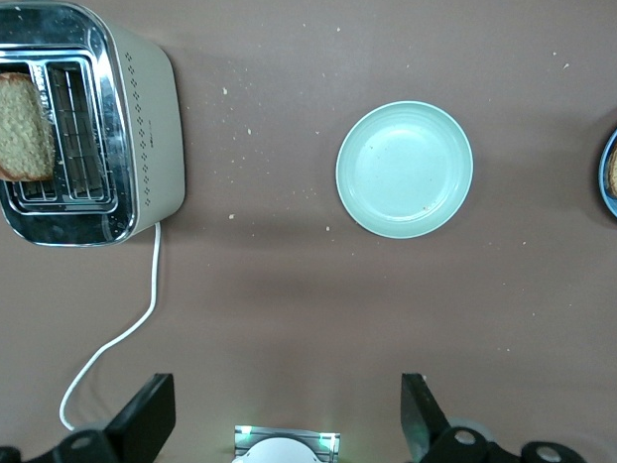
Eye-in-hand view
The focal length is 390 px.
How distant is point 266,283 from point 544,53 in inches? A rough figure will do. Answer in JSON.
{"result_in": 21}
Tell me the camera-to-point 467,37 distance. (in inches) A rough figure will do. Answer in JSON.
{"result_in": 21}
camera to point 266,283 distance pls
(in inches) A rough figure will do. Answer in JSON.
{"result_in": 25}
